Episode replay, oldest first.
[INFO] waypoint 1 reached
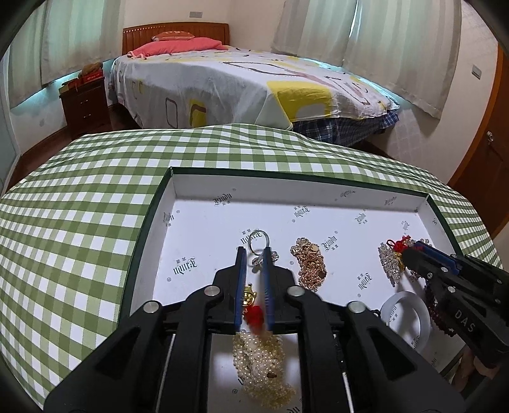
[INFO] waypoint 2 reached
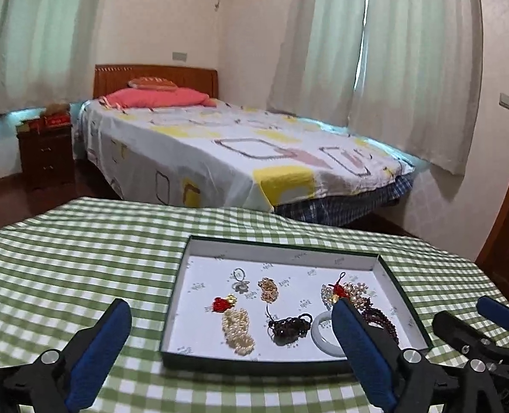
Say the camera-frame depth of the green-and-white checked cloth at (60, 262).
32.4 cm
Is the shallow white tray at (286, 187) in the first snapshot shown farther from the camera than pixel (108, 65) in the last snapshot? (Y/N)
N
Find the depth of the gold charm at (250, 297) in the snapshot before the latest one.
12.7 cm
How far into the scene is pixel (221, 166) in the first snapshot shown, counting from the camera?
22.5 cm
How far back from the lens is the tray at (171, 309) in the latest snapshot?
26.8 cm
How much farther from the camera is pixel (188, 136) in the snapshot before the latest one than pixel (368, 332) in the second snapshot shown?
17.8 cm
